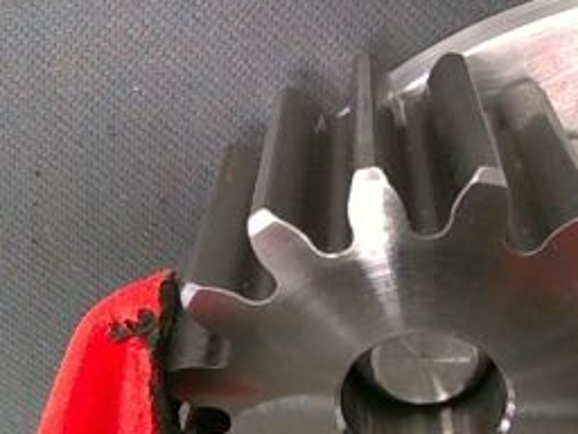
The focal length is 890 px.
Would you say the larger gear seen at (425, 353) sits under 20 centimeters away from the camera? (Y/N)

Y

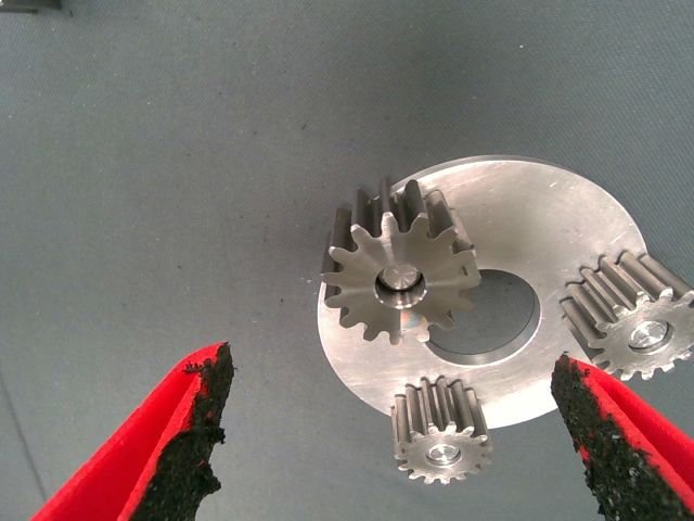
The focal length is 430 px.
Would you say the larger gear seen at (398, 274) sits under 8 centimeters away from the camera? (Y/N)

N

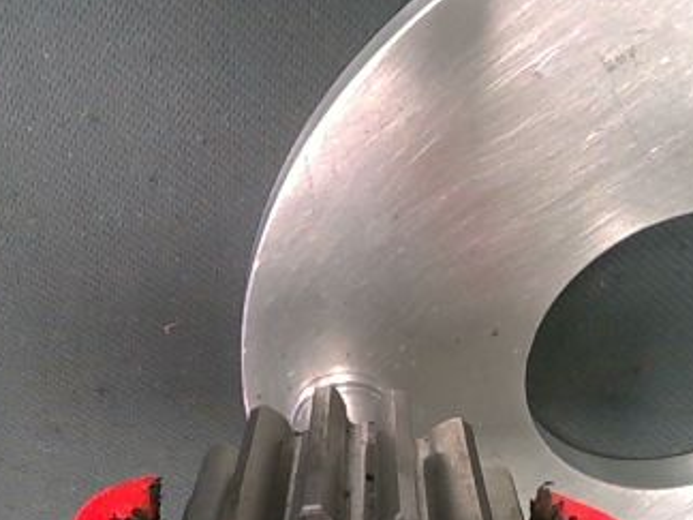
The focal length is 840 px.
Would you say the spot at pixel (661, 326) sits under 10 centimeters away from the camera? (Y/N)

N

